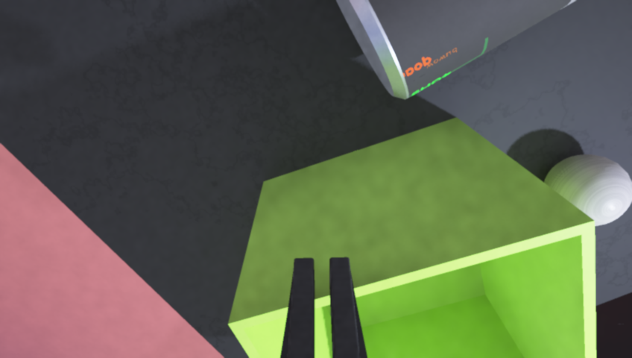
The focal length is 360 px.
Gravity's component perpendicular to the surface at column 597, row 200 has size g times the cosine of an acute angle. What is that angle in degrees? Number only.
25
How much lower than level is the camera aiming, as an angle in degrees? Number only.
64
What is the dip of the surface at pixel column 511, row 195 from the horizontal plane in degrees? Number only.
90
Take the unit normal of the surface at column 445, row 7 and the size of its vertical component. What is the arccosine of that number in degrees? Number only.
9
